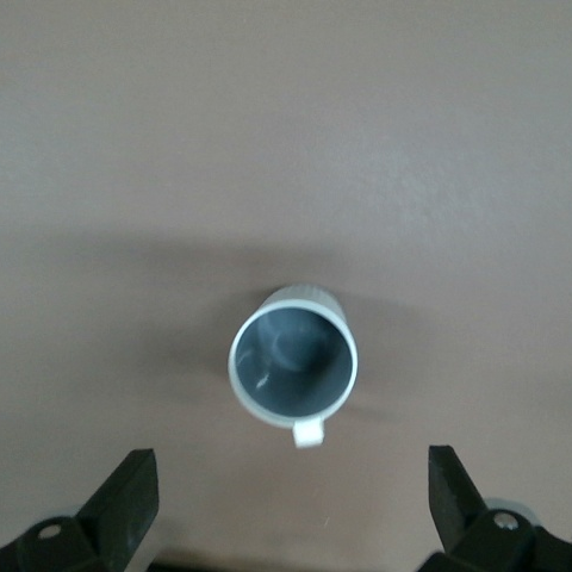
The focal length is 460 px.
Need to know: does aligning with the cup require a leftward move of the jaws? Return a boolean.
True

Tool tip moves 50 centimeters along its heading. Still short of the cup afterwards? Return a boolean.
False

